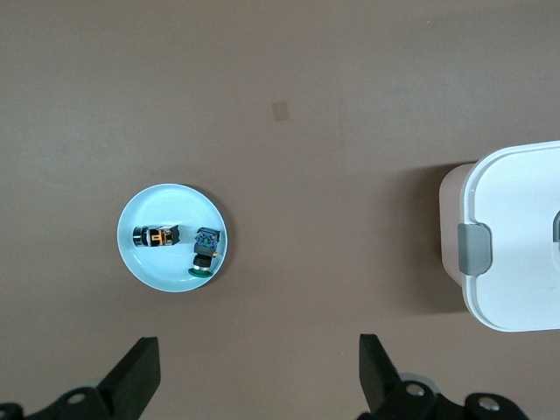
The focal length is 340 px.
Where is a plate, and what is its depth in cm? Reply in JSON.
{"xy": [144, 267], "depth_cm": 58.3}
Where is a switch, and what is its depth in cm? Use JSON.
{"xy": [156, 235], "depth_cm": 54.2}
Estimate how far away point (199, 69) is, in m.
0.537
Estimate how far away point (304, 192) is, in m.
0.561
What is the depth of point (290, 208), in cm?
56.5
